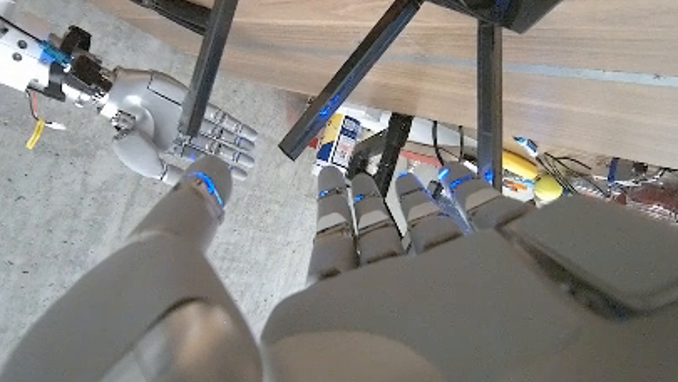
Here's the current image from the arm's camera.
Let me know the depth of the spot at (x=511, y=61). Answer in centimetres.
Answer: Approximately 35.0 cm.
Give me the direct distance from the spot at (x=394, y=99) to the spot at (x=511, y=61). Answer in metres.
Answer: Approximately 0.296 m.
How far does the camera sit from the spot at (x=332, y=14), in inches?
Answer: Approximately 14.8 in.
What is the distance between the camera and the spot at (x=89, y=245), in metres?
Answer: Approximately 0.883 m.
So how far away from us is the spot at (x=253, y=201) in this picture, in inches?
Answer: Approximately 49.7 in.
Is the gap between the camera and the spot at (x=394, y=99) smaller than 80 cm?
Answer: Yes.
